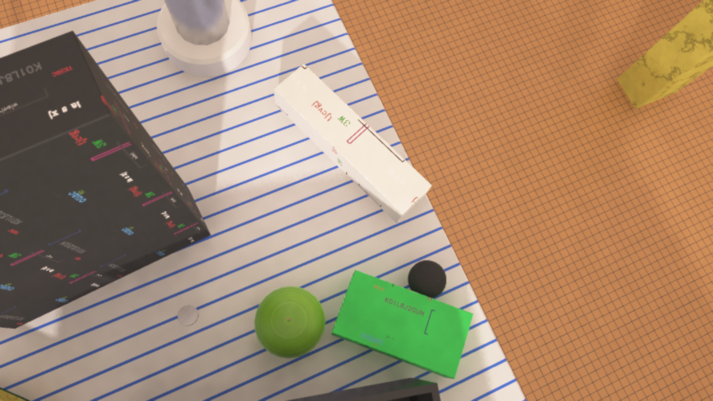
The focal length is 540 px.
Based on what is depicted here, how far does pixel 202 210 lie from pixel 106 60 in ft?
0.70

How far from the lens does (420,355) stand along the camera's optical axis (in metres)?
0.52

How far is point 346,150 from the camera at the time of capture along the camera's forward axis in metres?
0.57

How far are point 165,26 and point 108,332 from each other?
0.33 meters

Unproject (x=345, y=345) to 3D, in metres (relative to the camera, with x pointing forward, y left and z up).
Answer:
(0.552, 0.011, -0.148)

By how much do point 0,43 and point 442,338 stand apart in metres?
0.59

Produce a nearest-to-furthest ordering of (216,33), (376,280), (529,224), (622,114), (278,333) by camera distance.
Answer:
(278,333), (376,280), (216,33), (529,224), (622,114)

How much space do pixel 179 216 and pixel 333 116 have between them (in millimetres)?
195

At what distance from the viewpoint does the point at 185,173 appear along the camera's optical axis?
59.0 centimetres

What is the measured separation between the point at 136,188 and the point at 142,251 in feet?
0.48

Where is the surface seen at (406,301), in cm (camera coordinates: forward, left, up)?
(53.0, -4.9, -9.9)

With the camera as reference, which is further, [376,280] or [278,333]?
[376,280]

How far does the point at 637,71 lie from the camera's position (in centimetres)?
150.0

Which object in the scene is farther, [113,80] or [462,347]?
[113,80]

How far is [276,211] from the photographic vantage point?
586 millimetres

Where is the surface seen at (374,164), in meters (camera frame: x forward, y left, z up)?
(0.565, -0.019, 0.038)

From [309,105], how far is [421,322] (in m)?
0.25

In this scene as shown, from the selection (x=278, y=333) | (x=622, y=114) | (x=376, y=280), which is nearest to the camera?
(x=278, y=333)

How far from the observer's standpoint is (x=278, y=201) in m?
0.59

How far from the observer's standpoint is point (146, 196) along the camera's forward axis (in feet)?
1.32

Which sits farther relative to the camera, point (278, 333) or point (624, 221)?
point (624, 221)

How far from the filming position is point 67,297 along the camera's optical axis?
525 mm

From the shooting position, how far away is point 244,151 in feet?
1.97
